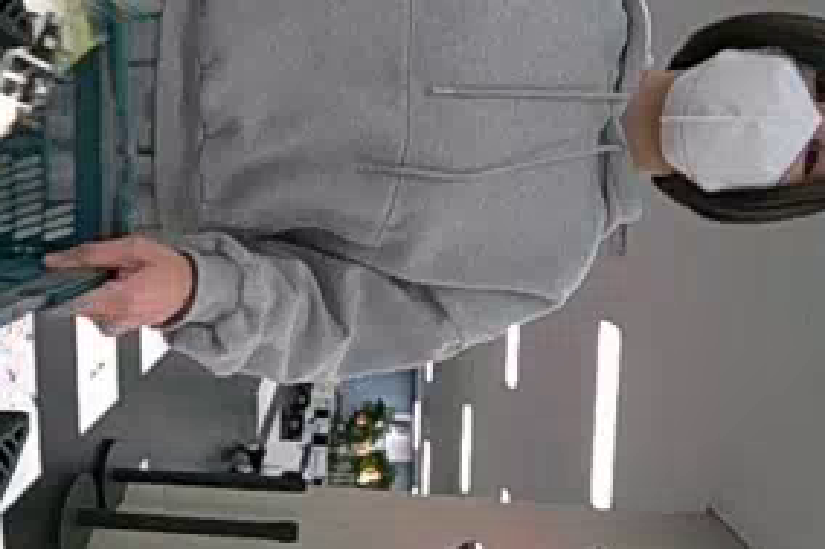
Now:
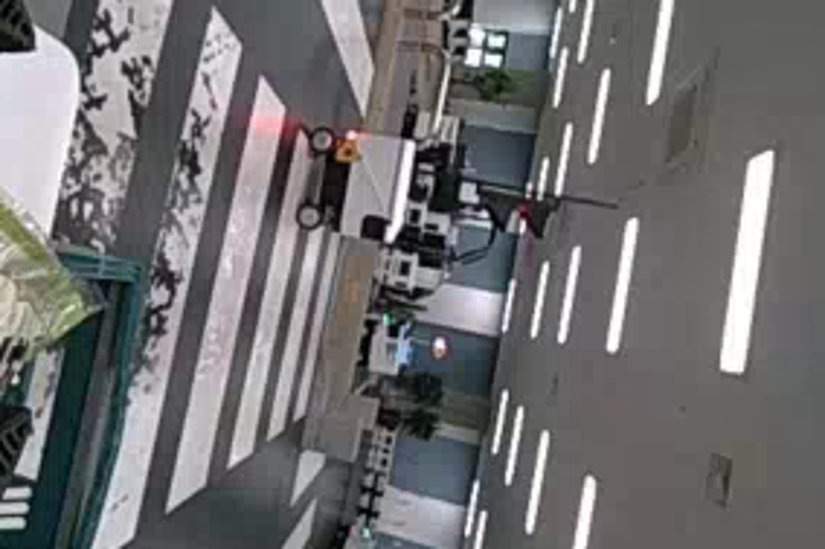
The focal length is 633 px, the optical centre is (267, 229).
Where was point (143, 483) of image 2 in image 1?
[115, 349]
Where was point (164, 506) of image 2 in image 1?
[139, 368]
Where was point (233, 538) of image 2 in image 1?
[211, 389]
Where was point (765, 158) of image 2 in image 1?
out of view
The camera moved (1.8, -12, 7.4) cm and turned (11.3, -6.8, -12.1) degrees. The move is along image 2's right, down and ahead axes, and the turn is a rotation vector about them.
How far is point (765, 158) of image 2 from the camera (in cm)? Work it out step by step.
Match in image 1: out of view, so can't triangulate
Depth by eye: about 350.2 cm
